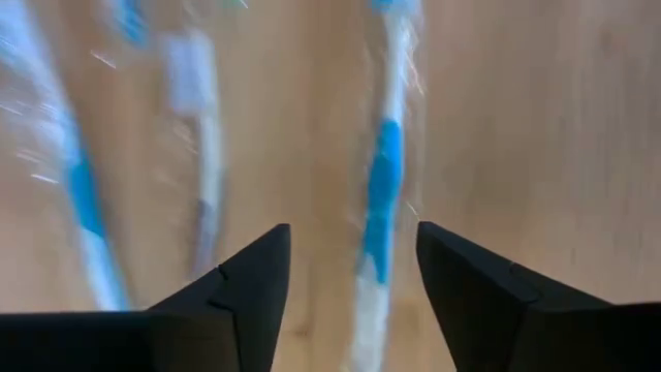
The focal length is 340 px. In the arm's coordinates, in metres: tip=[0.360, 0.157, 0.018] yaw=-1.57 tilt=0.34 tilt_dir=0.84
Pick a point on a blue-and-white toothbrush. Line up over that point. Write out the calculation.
Blue-and-white toothbrush: pixel (382, 196)
Where the gripper would land: (371, 221)
Offset right in the picture ~ 0.004 m
Offset up in the picture ~ 0.010 m
Picture right, in the arm's axes = (cos(yaw), sin(yaw)) = (cos(-1.57), sin(-1.57)) = (0.001, -1.000)
Picture up, in the arm's axes = (-sin(yaw), cos(yaw)) = (1.000, 0.001)
Move = offset right * picture right + offset up * picture up = 0.004 * (0.001, -1.000) + 0.010 * (1.000, 0.001) = (0.010, -0.004) m
New position = tip + move = (0.360, 0.157) + (0.010, -0.004) = (0.370, 0.153) m
Length of the move = sqrt(0.010**2 + (-0.004)**2) = 0.011 m
Already lined up (within 0.02 m)? 0.011 < 0.02, so yes
